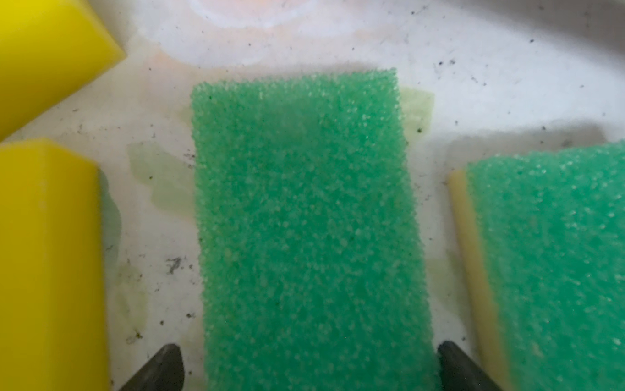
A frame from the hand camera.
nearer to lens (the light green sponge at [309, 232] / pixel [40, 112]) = the light green sponge at [309, 232]
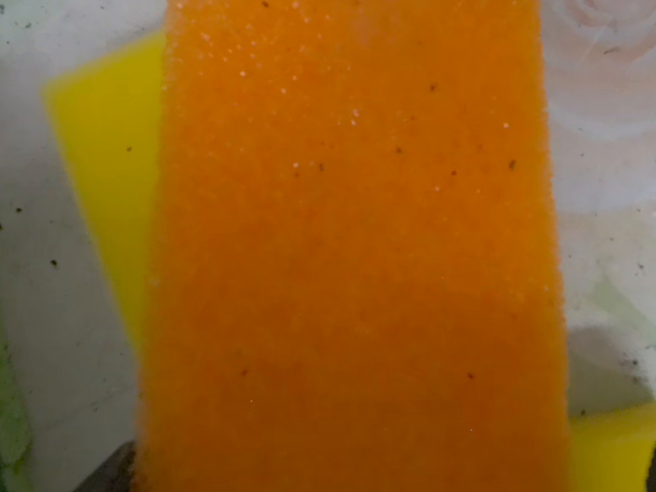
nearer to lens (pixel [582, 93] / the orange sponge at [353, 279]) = the orange sponge at [353, 279]
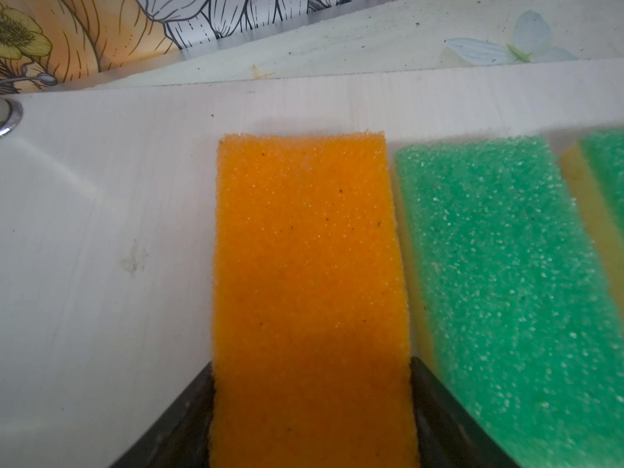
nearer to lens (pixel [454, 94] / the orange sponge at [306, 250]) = the orange sponge at [306, 250]
